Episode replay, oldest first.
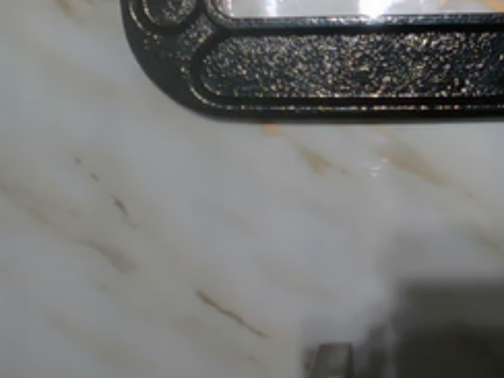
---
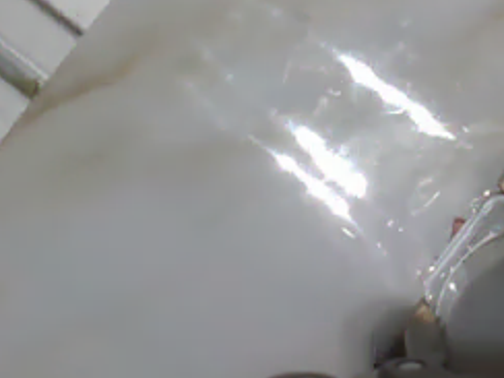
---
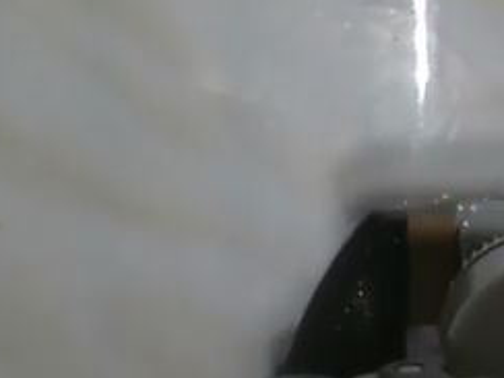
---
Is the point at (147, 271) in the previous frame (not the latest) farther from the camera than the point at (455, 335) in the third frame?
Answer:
Yes
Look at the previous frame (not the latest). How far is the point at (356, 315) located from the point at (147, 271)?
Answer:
0.07 m
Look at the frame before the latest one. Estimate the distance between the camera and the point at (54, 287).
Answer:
0.33 m
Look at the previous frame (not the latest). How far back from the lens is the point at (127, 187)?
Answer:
0.33 m
